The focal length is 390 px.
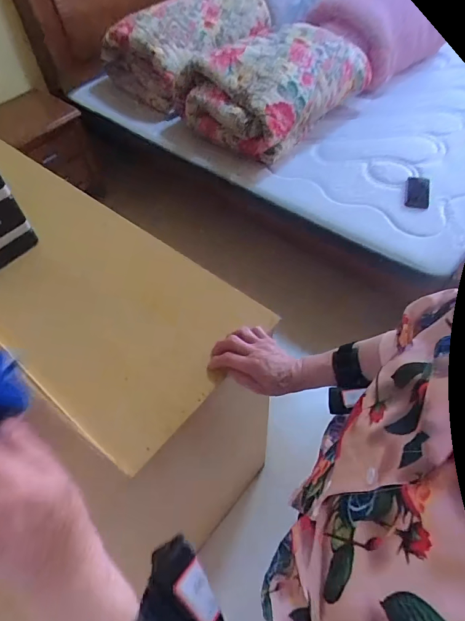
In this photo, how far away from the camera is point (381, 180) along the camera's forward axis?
1.354 metres

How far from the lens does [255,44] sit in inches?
49.93

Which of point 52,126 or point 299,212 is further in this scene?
point 52,126

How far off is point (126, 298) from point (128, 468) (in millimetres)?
381

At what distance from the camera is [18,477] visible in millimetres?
222

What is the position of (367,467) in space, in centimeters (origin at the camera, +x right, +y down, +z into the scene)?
(10.8, 12.5, 31.5)

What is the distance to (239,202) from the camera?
1.387 meters

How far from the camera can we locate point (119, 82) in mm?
1659

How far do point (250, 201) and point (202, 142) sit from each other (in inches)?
11.66

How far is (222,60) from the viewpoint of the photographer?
1.282m

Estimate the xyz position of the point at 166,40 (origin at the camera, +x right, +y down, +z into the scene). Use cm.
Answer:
(-24.0, -98.7, 144.3)

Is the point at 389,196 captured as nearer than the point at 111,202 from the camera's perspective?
Yes

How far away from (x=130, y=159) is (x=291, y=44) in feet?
2.419

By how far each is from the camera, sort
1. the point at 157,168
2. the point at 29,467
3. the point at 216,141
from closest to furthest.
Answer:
the point at 29,467
the point at 216,141
the point at 157,168

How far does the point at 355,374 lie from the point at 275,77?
110.2 cm

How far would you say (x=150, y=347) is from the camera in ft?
2.768

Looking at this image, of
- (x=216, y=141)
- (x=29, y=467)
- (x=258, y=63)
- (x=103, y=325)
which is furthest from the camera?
(x=216, y=141)

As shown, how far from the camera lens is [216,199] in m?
1.451

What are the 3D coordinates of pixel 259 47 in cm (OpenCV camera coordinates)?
(8.6, -84.3, 126.6)

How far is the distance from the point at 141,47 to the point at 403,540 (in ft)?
5.659

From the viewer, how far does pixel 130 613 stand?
10.13 inches

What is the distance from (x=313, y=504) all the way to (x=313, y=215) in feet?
3.335

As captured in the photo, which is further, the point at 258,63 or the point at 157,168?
the point at 157,168
